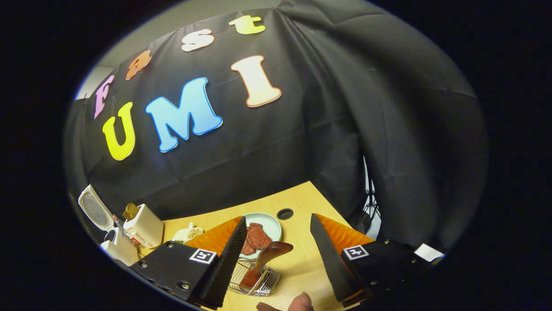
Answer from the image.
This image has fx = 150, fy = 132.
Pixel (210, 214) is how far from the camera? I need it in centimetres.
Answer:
The depth is 50.6 centimetres.
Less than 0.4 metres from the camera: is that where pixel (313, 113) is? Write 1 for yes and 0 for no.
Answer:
0
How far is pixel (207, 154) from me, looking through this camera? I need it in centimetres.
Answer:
That's 57.7 centimetres.
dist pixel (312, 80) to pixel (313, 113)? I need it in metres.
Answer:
approx 0.183 metres
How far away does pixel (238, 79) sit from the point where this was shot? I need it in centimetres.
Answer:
Estimated at 54.2 centimetres.
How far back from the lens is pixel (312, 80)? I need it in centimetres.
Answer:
About 57.4 centimetres.
